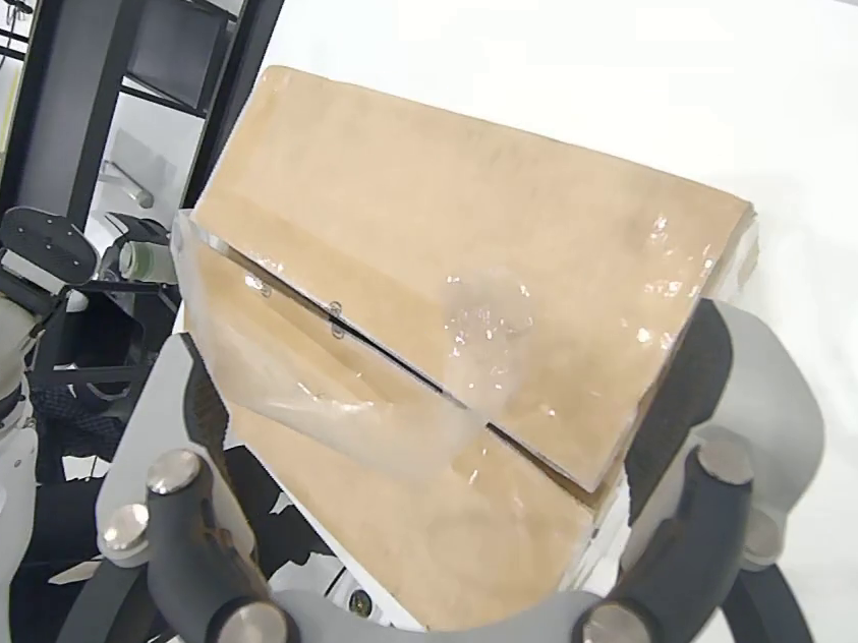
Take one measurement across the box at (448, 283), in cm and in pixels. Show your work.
True size: about 23.0 cm
Endpoints: (324, 526), (525, 133)
Size in pixels = sqrt((525 - 324)^2 + (526 - 133)^2) = 441 px
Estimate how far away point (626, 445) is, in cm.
18.3
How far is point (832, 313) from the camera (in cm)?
28.5
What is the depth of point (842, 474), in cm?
27.9
